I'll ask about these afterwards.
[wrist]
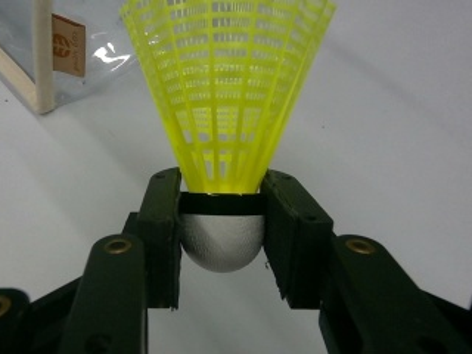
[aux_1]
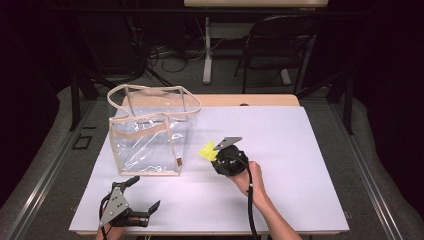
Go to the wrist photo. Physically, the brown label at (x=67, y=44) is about 29mm in length.
